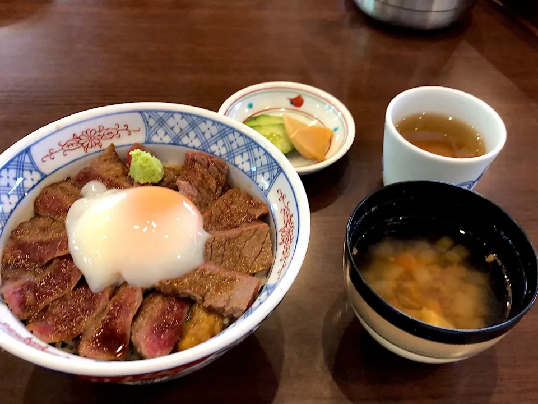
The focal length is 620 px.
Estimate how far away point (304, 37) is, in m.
0.57
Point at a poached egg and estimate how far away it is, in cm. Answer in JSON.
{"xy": [134, 235], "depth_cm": 32.6}
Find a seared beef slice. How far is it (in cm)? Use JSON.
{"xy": [215, 288], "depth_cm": 31.0}
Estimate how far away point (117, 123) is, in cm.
35.6
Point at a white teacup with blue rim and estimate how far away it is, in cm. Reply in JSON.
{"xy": [431, 163], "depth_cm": 35.4}
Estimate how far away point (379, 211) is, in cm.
33.4
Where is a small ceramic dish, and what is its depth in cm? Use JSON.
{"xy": [300, 110], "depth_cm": 47.5}
